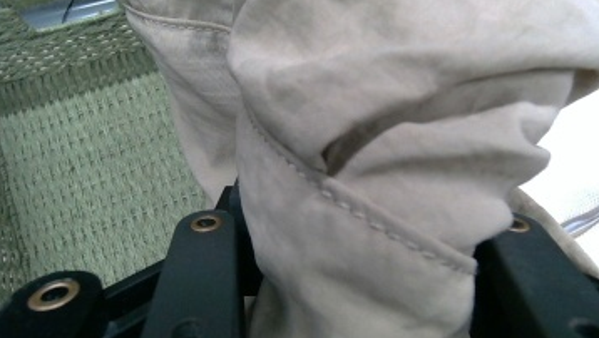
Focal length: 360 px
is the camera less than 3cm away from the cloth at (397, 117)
no
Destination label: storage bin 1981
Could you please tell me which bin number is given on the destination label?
The bin number given is 1981.
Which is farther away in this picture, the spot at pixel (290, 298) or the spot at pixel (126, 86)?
spot at pixel (126, 86)
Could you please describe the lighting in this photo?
Bright, with soft shadows
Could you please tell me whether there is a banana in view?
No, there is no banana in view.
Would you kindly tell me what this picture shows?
A bunched-up piece of beige stitched fabric is between black gripper parts, with a green woven surface on the left.
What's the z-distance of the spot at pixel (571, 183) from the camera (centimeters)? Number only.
39.2
